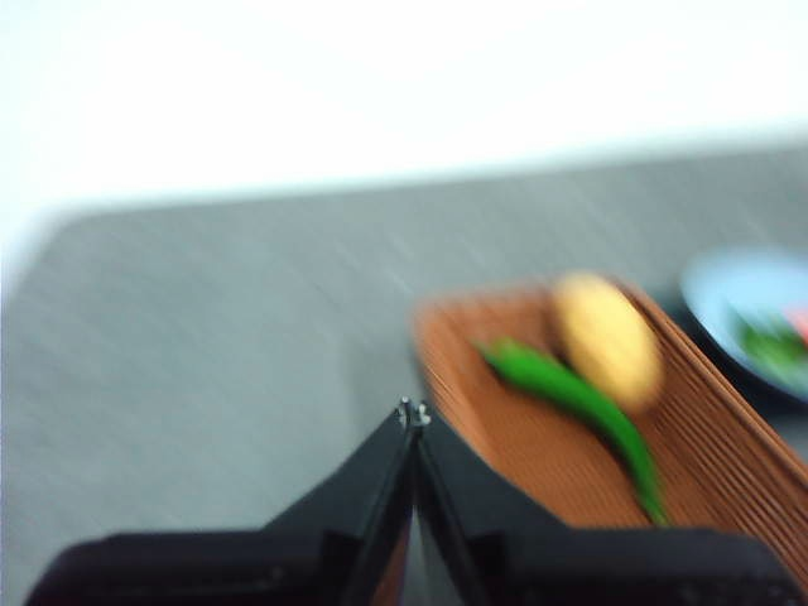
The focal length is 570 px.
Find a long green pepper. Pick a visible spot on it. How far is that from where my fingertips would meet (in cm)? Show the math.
Where the fingertips would meet: pixel (413, 419), depth ≈ 13.3 cm
Long green pepper: pixel (532, 371), depth ≈ 42.8 cm
Ahead = object depth - fingertip depth = 42.8 - 13.3 = 29.5 cm
Right of the fingertips ≈ 8.9 cm
Down from the fingertips ≈ 2.4 cm
Total distance = √(ahead² + right² + down²) = √(29.5² + 8.9² + 2.4²) = 30.9 cm
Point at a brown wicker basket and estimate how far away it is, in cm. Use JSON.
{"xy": [730, 476], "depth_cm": 35.6}
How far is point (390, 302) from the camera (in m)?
0.564
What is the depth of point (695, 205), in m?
0.699
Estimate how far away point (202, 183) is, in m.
0.754
